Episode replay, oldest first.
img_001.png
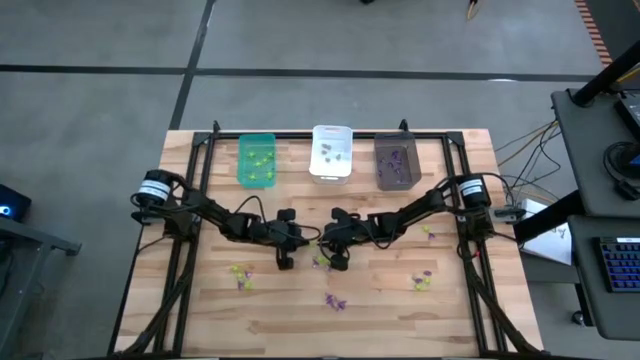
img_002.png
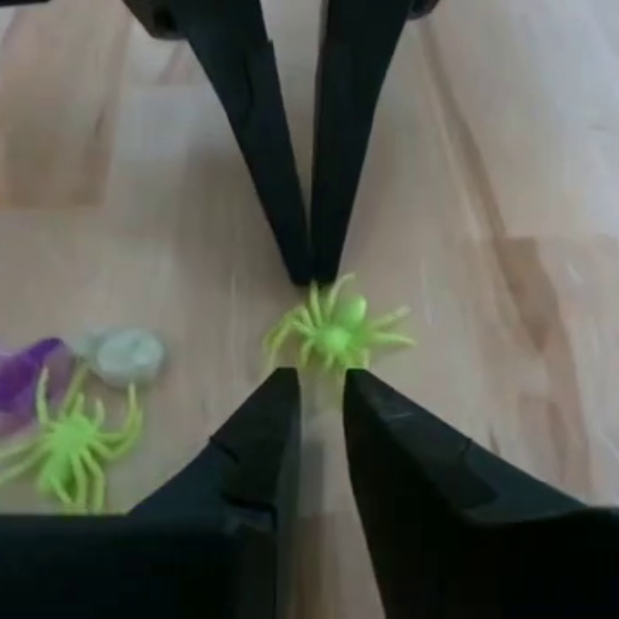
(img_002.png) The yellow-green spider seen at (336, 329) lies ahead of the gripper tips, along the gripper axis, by 18mm.
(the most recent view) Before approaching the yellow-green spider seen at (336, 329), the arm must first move 2mm right and 7mm up.
